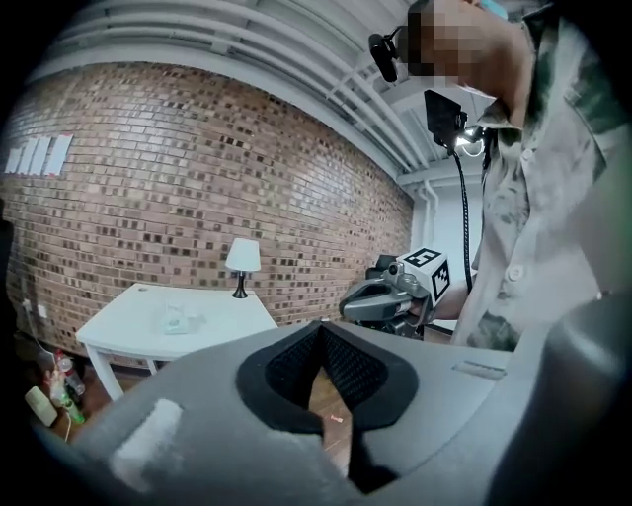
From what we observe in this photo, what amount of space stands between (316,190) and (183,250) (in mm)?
1108

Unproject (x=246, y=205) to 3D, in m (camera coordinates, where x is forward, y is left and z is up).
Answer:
(0.939, 0.485, 0.307)

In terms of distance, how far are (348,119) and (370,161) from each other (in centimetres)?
59.8

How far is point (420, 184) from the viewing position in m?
2.037

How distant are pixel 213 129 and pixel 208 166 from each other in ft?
0.925

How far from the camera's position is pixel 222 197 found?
0.842m

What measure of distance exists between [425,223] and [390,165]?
1139 millimetres

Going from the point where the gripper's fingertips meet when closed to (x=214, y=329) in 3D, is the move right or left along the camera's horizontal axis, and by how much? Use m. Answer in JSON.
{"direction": "left", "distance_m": 0.424}

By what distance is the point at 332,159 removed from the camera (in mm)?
1335

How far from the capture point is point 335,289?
4.929ft

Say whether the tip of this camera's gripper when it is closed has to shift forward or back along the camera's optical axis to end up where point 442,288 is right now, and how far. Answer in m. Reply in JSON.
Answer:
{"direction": "forward", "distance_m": 0.086}

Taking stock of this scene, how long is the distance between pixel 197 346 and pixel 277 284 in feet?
2.523

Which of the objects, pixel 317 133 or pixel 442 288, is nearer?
pixel 442 288

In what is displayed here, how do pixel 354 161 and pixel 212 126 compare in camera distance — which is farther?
pixel 354 161

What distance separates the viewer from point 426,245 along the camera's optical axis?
216.8 centimetres

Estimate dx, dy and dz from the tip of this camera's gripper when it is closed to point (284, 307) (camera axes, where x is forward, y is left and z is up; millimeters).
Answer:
(1071, 280, -431)

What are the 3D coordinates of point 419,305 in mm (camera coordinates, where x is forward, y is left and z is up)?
(198, -159, -87)

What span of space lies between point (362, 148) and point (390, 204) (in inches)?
35.32

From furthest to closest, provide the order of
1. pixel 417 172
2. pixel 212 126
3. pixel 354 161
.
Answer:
1. pixel 417 172
2. pixel 354 161
3. pixel 212 126

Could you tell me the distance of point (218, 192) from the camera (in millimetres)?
823

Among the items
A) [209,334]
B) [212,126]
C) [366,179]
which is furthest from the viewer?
[366,179]

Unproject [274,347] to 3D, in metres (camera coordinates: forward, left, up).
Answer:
(0.072, 0.024, -0.054)

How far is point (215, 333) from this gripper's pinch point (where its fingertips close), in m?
0.608

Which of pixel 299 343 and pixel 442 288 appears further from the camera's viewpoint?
pixel 442 288

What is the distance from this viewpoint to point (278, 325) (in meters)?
1.163

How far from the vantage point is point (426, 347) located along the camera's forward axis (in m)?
0.062

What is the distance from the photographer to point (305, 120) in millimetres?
1117
